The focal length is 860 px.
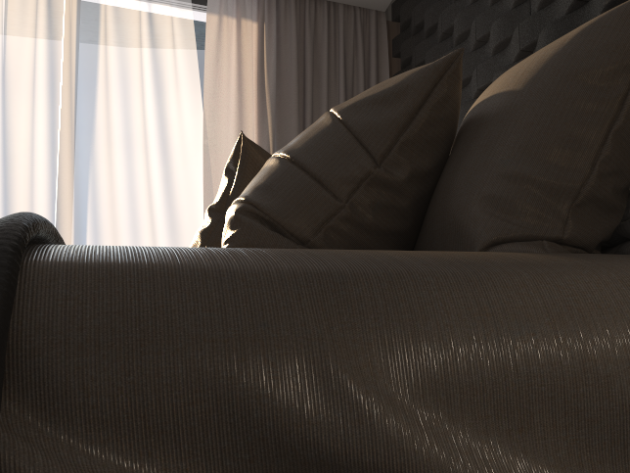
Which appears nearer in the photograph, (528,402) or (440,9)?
(528,402)

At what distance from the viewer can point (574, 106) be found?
1.33 metres

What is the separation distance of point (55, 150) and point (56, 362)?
349 centimetres

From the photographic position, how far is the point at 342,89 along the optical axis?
14.8 feet

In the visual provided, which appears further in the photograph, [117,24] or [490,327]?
[117,24]

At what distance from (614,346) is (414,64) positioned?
3.49m

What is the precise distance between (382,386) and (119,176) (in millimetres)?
3558

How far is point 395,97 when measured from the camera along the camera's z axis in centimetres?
148

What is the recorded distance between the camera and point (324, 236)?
4.81ft

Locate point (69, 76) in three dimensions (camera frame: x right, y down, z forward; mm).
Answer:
(-1104, -724, 4117)

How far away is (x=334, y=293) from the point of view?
0.81 meters

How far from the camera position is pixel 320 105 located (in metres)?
4.52

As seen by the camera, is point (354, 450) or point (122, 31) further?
point (122, 31)

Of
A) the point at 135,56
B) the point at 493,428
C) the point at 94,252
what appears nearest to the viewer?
the point at 493,428

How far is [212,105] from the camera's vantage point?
432cm

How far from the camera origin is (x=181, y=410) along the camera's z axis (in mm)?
730

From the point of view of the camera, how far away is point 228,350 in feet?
2.44

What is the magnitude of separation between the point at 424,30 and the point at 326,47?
619 mm

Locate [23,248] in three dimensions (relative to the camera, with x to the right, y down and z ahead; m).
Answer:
(-0.25, 0.01, 0.78)

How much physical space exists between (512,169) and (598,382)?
1.88 feet

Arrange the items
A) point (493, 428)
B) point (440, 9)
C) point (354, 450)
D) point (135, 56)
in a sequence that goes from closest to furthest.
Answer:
point (354, 450)
point (493, 428)
point (440, 9)
point (135, 56)

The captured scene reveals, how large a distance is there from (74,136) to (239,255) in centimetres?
343

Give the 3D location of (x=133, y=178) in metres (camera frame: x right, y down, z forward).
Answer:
(-0.83, -0.27, 4.14)
